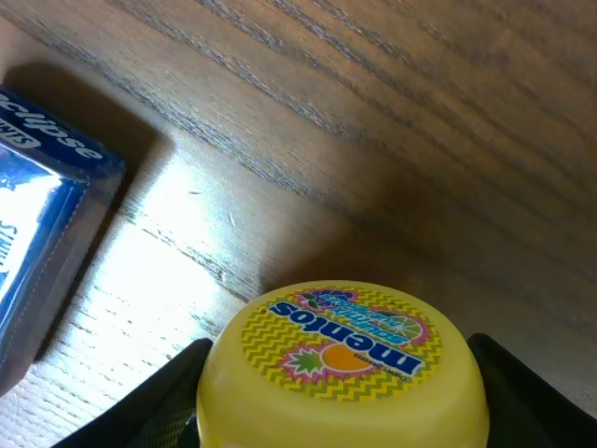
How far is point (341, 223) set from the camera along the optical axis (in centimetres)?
10.3

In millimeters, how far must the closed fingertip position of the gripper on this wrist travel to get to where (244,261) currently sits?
37

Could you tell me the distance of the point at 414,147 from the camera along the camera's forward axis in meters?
0.095

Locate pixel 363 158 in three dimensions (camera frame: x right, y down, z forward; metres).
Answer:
(0.016, -0.016, 0.098)

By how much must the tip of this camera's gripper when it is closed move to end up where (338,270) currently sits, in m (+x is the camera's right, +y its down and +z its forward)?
(0.003, -0.022, 0.013)

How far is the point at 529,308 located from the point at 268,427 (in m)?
0.079

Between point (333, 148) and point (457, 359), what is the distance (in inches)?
2.15

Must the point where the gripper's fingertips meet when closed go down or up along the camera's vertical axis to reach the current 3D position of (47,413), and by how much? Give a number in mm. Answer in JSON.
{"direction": "down", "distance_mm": 27}

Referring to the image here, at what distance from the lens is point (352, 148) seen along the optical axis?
9.7 centimetres

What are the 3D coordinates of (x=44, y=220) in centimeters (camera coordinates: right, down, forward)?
(-5.3, -0.1, 8.9)

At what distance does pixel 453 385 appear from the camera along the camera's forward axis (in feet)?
0.216

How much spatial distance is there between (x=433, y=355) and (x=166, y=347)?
0.270 ft

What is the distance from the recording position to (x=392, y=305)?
0.285 ft

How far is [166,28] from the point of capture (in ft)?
0.313

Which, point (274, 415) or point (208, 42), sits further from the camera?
point (208, 42)

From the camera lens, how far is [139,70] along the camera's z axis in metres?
0.099

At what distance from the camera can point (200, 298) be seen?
0.116 metres

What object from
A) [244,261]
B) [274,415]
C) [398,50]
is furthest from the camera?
[244,261]

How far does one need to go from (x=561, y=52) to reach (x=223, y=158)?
82 millimetres

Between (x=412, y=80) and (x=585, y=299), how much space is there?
7.3 cm

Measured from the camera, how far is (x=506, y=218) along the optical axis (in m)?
0.097

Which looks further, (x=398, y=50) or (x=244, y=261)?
(x=244, y=261)

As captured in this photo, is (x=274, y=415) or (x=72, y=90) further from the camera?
(x=72, y=90)

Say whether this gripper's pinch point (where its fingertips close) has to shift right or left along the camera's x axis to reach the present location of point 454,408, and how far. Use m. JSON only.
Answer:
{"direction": "right", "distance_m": 0.017}

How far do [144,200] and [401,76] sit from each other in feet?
0.236

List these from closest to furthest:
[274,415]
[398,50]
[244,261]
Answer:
[274,415], [398,50], [244,261]

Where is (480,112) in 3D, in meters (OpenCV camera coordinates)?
(0.043, -0.026, 0.091)
